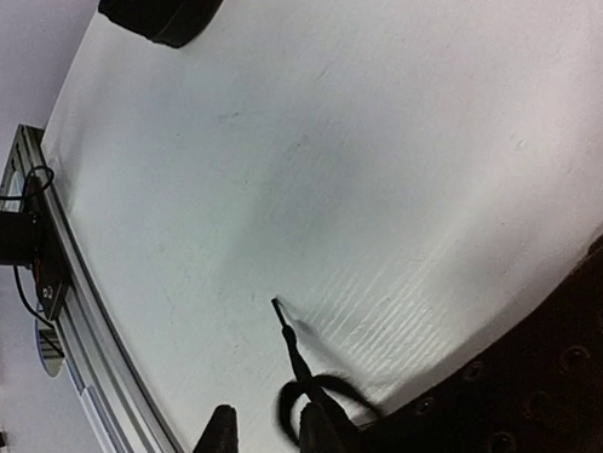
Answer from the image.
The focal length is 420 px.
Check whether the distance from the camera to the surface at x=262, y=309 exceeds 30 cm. No
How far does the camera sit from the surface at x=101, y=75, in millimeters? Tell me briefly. Along the camera's viewing axis, the surface at x=101, y=75 is 398 mm out.
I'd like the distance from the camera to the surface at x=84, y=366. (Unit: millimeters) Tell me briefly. The surface at x=84, y=366 lies at roughly 344 mm from the camera.
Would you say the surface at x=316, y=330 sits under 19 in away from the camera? Yes
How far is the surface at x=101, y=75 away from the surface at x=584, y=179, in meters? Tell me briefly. The surface at x=101, y=75 and the surface at x=584, y=179 are 0.44 m apart.
